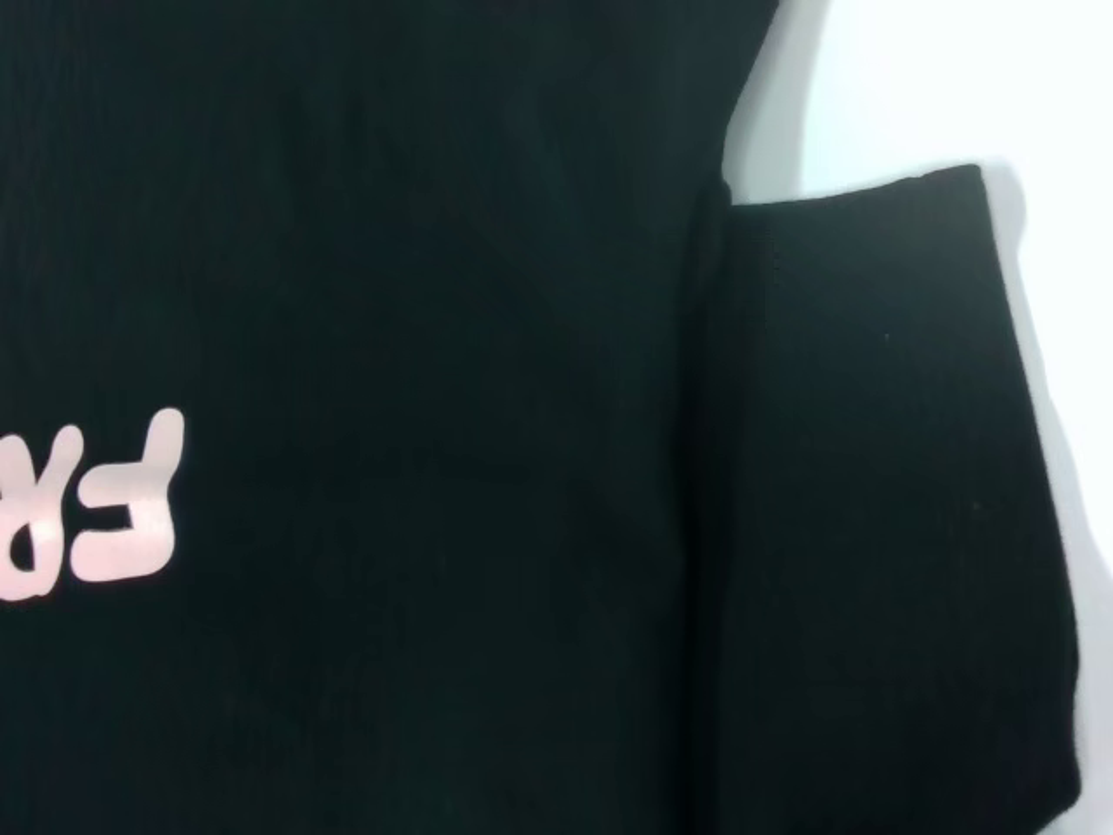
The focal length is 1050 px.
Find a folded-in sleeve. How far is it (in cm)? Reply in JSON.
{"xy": [870, 524], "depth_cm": 21.1}
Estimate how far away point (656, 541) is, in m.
0.227
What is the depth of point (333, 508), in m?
0.265
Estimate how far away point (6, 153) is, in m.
0.356
